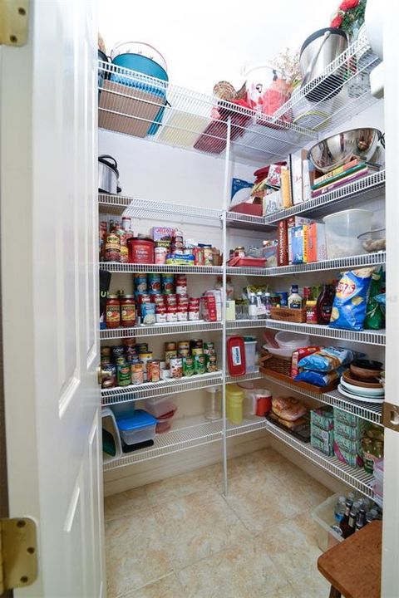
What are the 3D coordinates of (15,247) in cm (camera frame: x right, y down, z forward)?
(-22, -6, 29)

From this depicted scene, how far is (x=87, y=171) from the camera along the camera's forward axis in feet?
2.38

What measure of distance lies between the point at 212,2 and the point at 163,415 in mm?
2561

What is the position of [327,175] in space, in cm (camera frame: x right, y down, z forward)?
(69, -67, 135)

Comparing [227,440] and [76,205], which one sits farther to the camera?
[227,440]

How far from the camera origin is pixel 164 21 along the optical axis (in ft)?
5.06

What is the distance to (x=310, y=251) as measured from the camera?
1.44 meters

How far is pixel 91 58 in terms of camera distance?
81 cm

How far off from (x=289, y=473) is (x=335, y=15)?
269cm

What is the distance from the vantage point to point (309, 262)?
1.44 meters

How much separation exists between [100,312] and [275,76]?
174cm

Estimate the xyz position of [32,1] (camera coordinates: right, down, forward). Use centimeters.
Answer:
(-20, -36, 30)

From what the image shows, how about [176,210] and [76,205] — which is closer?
[76,205]

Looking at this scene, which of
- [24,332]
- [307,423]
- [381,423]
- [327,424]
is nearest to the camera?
[24,332]

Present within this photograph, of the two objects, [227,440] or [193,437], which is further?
[227,440]

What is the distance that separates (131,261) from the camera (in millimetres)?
1459

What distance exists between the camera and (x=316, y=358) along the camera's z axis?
138 cm

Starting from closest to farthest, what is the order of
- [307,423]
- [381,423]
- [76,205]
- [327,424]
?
1. [76,205]
2. [381,423]
3. [327,424]
4. [307,423]

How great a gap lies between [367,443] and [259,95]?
2.03m

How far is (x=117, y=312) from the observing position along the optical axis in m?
1.42

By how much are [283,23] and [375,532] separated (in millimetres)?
2701

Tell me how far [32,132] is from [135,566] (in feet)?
5.66

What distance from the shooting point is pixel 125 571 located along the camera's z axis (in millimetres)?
1165
